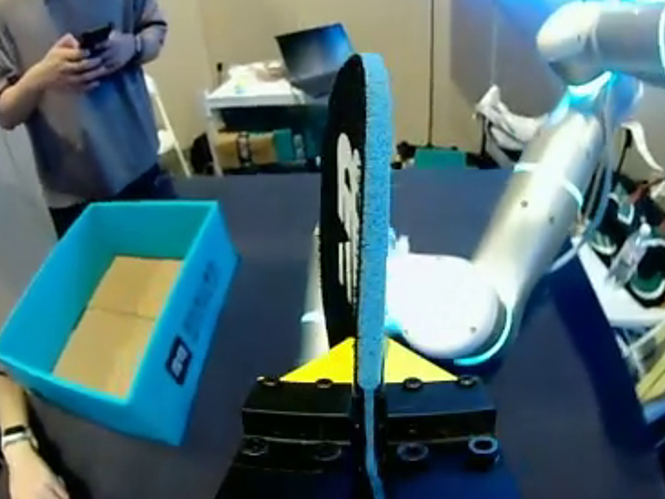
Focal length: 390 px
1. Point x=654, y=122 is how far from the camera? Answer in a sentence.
It's about 1559 mm away.
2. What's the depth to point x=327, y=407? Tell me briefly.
Roughly 85 mm from the viewpoint.
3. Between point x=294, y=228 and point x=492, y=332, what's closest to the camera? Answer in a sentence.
The nearer one is point x=492, y=332.
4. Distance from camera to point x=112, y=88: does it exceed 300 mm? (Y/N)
Y
